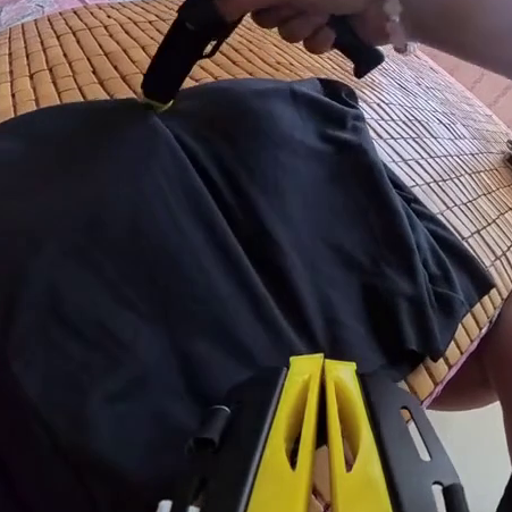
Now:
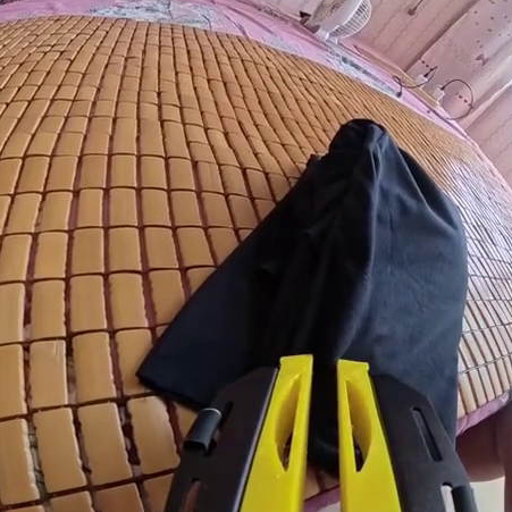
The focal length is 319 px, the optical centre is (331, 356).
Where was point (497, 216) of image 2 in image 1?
[432, 102]
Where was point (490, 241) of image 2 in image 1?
[430, 135]
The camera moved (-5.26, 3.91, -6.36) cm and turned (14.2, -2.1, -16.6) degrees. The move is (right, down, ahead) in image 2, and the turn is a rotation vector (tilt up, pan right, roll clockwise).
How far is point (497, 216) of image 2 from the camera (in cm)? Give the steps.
Match in image 1: (432, 102)
Lens distortion: too large to triangulate
Depth by eye: about 60.8 cm
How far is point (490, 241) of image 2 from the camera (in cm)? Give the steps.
Match in image 1: (430, 135)
Lens distortion: too large to triangulate
Depth by eye: about 48.6 cm
